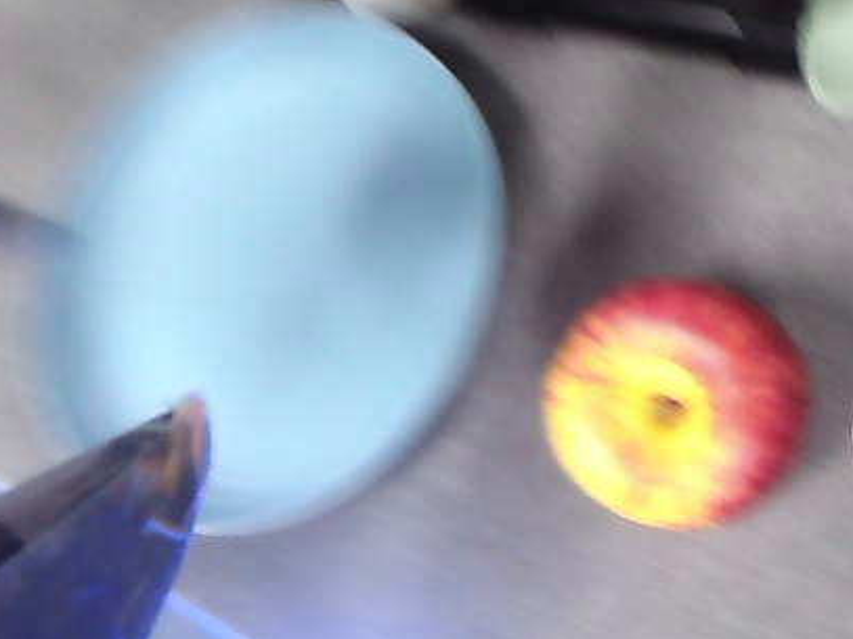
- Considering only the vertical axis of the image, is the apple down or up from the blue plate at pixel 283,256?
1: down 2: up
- 1: down
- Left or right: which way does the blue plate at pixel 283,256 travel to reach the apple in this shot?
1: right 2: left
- 1: right
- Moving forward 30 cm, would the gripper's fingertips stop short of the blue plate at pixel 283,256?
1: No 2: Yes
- 1: No
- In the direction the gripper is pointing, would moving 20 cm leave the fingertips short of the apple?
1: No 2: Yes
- 1: No
